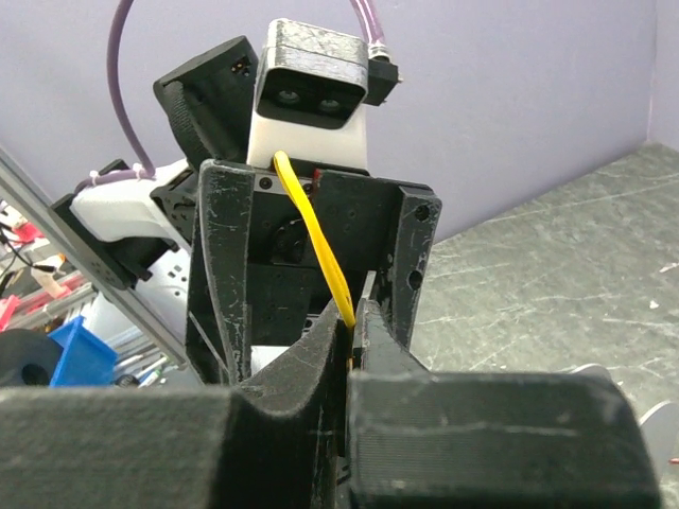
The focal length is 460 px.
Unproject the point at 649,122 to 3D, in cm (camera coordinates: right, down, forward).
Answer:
(60.8, -25.9, 84.8)

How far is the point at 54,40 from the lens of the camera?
24.24 inches

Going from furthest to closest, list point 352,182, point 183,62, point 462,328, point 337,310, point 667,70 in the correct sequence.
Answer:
point 667,70 → point 462,328 → point 183,62 → point 352,182 → point 337,310

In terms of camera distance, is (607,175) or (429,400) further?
(607,175)

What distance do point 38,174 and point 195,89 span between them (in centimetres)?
57.5

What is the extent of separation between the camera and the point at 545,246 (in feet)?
2.484

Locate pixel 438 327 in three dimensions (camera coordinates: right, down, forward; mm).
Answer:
(159, 115, 722)

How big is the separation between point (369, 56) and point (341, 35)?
0.047ft

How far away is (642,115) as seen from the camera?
2.757 ft

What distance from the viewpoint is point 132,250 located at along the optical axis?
530mm

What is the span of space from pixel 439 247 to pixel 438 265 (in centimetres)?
5.1

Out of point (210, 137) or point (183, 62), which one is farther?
point (183, 62)

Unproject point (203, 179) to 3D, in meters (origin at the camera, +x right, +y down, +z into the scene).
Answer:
(-0.054, -0.030, 0.189)

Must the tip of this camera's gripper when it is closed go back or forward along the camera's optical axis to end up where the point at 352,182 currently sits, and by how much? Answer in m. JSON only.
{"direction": "forward", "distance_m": 0.069}

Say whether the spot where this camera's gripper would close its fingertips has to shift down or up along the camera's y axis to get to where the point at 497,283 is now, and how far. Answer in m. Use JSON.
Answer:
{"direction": "down", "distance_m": 0.030}

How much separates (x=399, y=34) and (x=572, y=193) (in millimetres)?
434

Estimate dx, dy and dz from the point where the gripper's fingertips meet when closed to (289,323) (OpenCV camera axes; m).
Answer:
(-0.032, 0.019, 0.096)

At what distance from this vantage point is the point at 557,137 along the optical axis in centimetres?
83.1

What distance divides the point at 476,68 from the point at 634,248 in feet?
1.249

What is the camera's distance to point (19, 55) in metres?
0.618

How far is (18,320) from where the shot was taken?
1.282 metres

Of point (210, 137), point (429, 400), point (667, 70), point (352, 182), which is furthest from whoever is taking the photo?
point (667, 70)

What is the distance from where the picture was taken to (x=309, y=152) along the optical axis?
217mm

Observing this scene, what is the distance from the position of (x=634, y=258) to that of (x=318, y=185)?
0.645m

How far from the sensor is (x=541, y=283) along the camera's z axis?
2.310 ft

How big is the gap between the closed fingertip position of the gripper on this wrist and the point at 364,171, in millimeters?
100

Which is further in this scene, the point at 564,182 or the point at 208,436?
the point at 564,182
